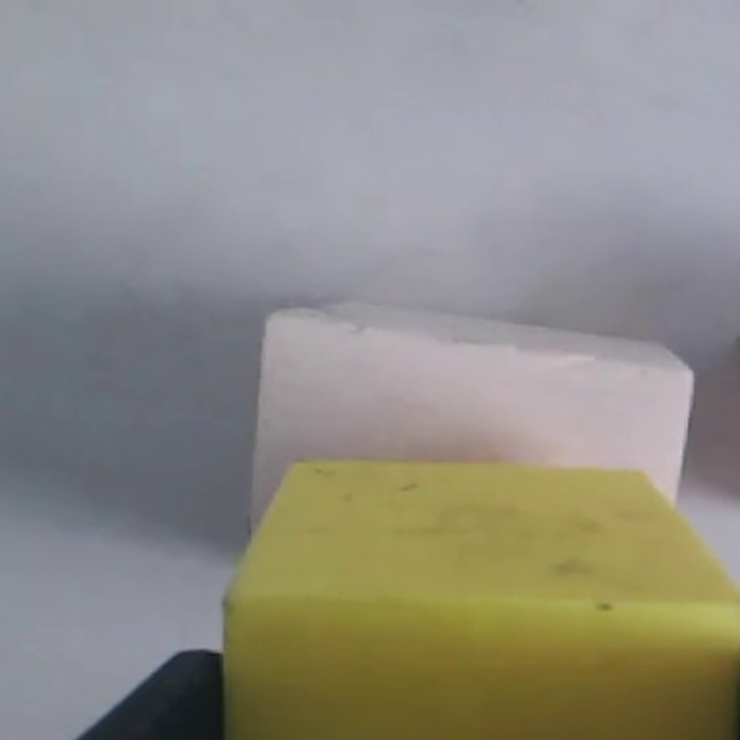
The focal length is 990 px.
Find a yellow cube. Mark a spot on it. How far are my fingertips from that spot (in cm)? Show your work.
Where the fingertips would meet: at (480, 720), depth ≈ 12.0 cm
Yellow cube: at (485, 658), depth ≈ 10.5 cm
Ahead = object depth − fingertip depth = 10.5 − 12.0 = -1.5 cm
Right of the fingertips ≈ 0.0 cm
Down from the fingertips ≈ -1.1 cm
Straight-line distance = √(ahead² + right² + down²) = √((-1.5)² + 0.0² + (-1.1)²) = 1.9 cm
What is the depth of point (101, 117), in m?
0.266
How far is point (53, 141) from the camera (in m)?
0.269
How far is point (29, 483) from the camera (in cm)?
28.7
